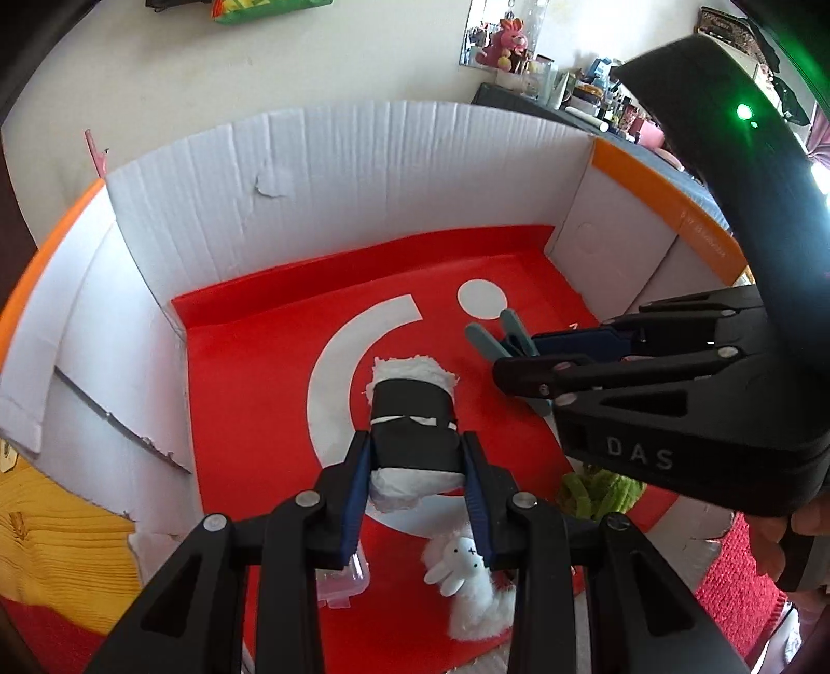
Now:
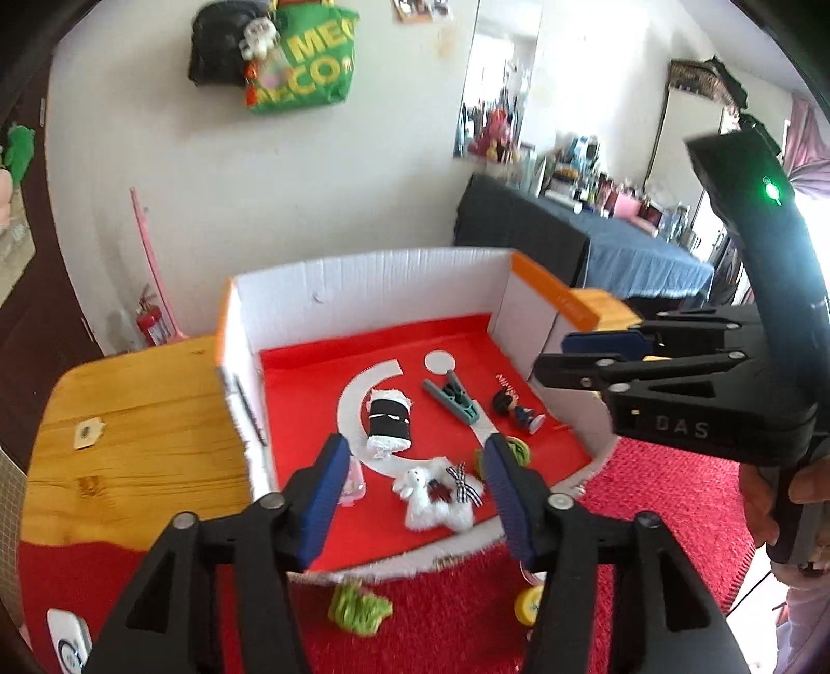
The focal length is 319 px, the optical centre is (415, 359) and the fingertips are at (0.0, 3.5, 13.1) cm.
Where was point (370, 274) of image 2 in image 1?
[364, 145]
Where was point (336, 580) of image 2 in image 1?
out of view
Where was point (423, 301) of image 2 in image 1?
[456, 198]
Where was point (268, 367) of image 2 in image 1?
[193, 324]
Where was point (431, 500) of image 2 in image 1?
[495, 590]
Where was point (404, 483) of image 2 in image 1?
[447, 570]
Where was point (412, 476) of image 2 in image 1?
[463, 558]
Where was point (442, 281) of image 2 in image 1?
[490, 167]
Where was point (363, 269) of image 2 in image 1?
[349, 134]
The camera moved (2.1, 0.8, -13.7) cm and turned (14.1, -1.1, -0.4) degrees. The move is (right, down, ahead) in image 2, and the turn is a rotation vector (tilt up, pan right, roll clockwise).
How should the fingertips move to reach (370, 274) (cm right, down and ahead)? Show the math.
Match in image 1: (364, 145)
Lens distortion: too large to triangulate
Depth ≈ 28.1 cm
Right of the camera ≈ -4.1 cm
Down from the camera ≈ -7.8 cm
From the fingertips = (right, down, depth) − fingertips = (-4.1, -7.8, 28.1) − (0.0, 3.5, 13.1) = (-4.1, -11.3, 15.0) cm
Between the fingers? no
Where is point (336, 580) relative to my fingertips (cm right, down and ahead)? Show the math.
Match in image 1: out of view, so can't triangulate
Depth ≈ 13.9 cm
Right of the camera ≈ -4.3 cm
Down from the camera ≈ 12.0 cm
From the fingertips = (right, down, depth) − fingertips = (-4.3, 12.0, 13.9) − (0.0, 3.5, 13.1) = (-4.3, 8.5, 0.8) cm
Between the fingers? no
